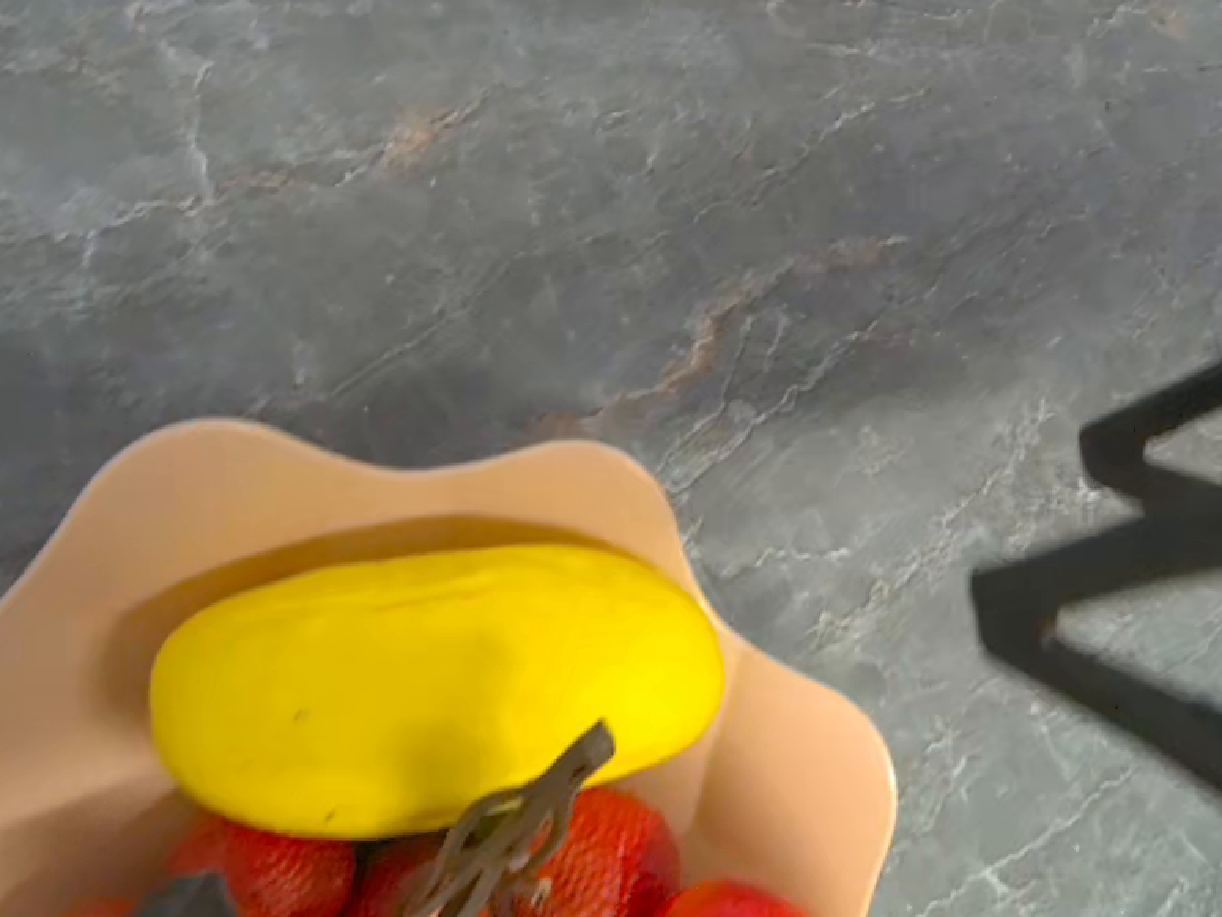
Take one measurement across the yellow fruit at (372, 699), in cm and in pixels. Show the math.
True size ≈ 12.0 cm
Edges: (152, 734), (719, 645)
Apparent size = √((719 - 152)² + (734 - 645)²) = 574 px
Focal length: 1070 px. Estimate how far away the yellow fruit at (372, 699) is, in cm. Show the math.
Distance from the camera = focal length · true size / apparent size = 1070 · 12.0 / 574 = 22.4 cm
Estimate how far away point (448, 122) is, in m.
0.351
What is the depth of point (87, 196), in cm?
29.8
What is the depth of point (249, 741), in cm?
21.5
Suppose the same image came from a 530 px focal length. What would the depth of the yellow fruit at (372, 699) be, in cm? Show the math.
Distance from the camera = focal length · true size / apparent size = 530 · 12.0 / 574 = 11.1 cm
